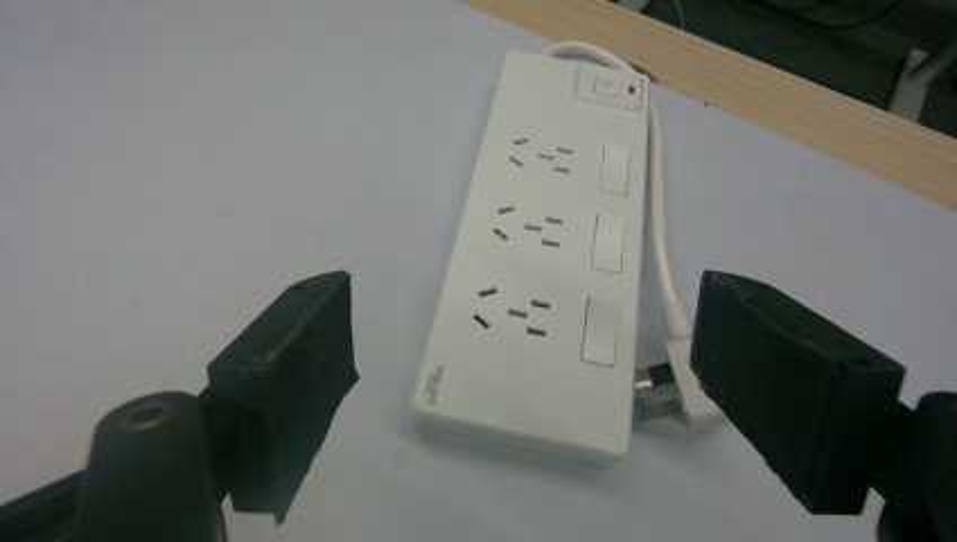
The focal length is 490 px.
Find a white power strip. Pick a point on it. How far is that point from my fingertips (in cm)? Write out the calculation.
Where the fingertips would meet: at (516, 299), depth: about 11.2 cm
White power strip: at (542, 247), depth: about 22.4 cm
Ahead = object depth - fingertip depth = 22.4 - 11.2 = 11.2 cm
Right of the fingertips: about 2.1 cm
Down from the fingertips: about -1.7 cm
Distance = sqrt(ahead^2 + right^2 + down^2) = sqrt(11.2^2 + 2.1^2 + (-1.7)^2) = 11.5 cm
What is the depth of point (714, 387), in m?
0.091
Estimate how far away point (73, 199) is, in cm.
25.2
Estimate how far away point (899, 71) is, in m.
1.319
